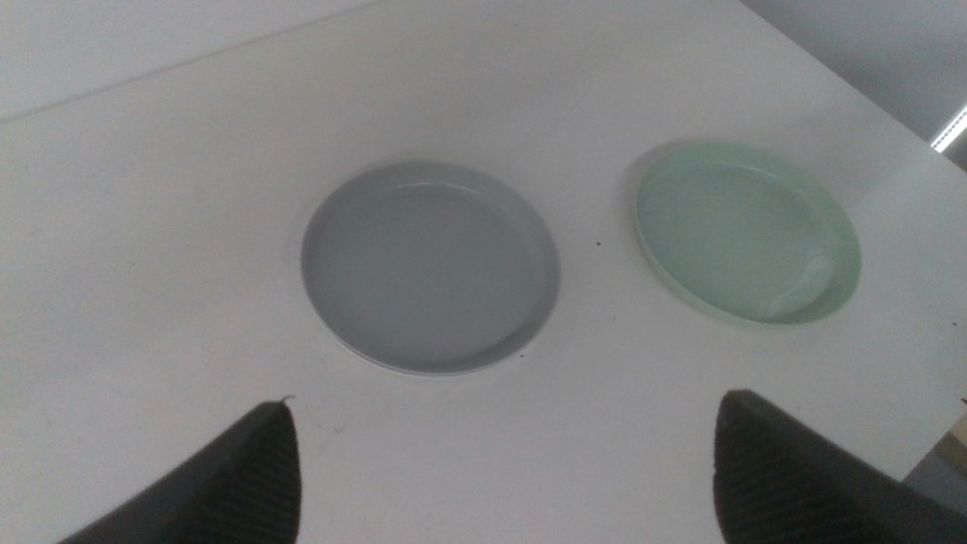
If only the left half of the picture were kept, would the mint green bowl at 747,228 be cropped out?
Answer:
Yes.
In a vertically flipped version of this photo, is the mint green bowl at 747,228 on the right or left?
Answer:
Right.
